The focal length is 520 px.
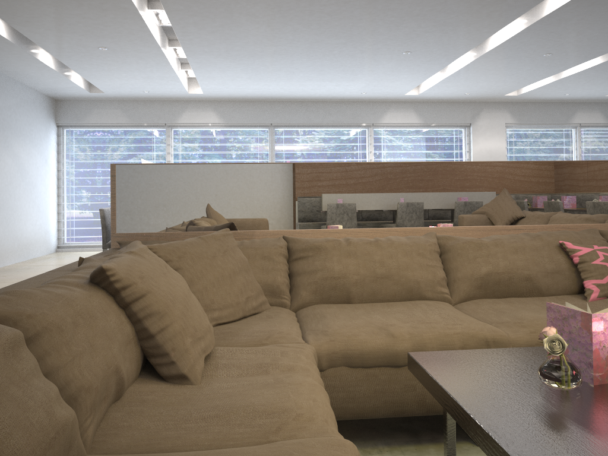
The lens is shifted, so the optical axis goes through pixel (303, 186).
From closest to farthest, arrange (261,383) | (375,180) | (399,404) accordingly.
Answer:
(261,383), (399,404), (375,180)

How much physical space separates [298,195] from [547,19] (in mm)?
3771

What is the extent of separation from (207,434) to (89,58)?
597 cm

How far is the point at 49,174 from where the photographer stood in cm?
834

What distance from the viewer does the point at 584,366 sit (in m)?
1.20

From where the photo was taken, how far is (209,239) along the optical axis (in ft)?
6.65

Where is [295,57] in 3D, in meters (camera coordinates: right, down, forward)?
(-0.09, -1.53, 6.22)

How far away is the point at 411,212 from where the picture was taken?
2564mm

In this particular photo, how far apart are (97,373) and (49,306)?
16 centimetres

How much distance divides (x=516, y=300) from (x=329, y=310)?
0.79 m

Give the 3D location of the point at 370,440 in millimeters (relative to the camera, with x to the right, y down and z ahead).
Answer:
(228, 873, 1808)

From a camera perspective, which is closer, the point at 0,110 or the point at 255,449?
the point at 255,449

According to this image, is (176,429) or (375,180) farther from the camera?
(375,180)

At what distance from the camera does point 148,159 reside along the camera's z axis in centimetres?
892

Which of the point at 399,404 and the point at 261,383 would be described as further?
the point at 399,404

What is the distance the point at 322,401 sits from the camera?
3.88 ft

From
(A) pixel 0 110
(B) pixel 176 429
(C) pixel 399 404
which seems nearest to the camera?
(B) pixel 176 429

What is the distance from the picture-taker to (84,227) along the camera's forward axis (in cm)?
880

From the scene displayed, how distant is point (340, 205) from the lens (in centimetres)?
253

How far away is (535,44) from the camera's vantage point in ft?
19.1

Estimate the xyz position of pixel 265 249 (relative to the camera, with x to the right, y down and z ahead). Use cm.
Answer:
(-16, 27, 222)

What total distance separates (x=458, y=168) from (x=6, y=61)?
5.79 m

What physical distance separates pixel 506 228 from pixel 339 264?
37.8 inches
